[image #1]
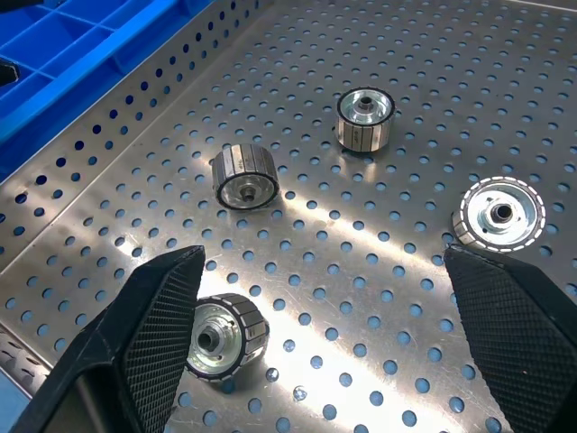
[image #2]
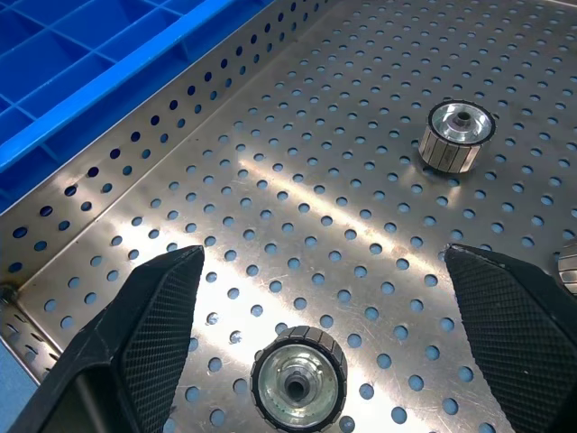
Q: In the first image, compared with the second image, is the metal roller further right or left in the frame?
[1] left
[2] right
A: 1
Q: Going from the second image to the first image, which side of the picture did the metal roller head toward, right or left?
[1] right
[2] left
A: 2
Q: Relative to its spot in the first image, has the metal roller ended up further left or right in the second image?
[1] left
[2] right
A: 2
